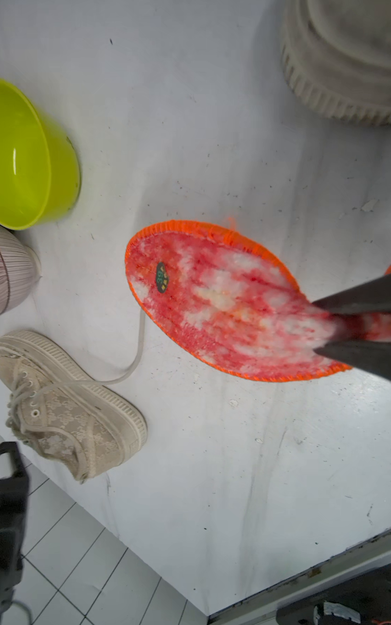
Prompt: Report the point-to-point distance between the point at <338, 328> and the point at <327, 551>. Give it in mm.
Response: approx. 334 millimetres

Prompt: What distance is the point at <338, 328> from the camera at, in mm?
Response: approx. 77 millimetres

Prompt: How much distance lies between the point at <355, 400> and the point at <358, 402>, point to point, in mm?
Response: approx. 2 millimetres

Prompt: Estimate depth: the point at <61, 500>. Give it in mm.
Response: approx. 492 millimetres

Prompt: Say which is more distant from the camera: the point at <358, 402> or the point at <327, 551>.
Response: the point at <327, 551>

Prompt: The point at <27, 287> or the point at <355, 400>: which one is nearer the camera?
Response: the point at <355, 400>

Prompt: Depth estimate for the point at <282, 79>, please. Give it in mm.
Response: approx. 171 millimetres

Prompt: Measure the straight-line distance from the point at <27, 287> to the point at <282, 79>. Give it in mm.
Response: approx. 301 millimetres

